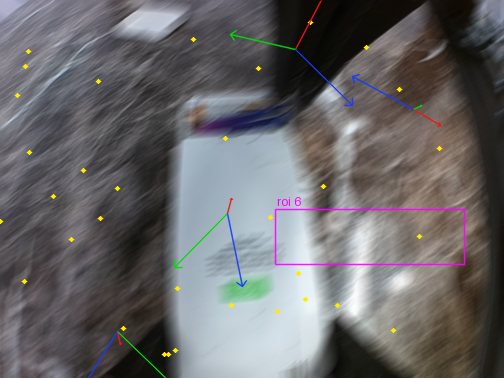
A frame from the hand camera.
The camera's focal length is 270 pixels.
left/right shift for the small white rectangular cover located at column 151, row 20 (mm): left: 85
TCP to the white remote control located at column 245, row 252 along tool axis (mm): 16
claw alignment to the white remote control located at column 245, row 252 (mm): left: 3, up: 28
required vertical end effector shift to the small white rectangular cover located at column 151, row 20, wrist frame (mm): up: 143
